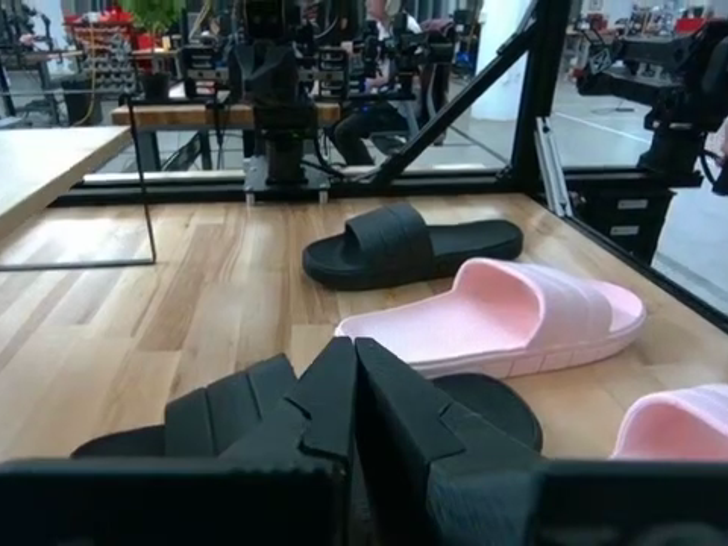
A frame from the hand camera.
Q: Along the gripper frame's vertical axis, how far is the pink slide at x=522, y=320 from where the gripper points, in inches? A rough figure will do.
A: Down 4 in
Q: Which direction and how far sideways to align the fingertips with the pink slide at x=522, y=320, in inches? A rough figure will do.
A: Right 6 in
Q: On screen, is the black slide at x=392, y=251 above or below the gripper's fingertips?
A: Above
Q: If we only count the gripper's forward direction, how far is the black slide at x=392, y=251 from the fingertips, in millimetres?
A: About 363 mm
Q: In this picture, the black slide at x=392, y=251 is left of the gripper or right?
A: Right
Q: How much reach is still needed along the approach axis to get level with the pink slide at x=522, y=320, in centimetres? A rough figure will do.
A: About 24 cm
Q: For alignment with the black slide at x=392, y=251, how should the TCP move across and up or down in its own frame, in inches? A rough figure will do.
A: Right 2 in, down 3 in
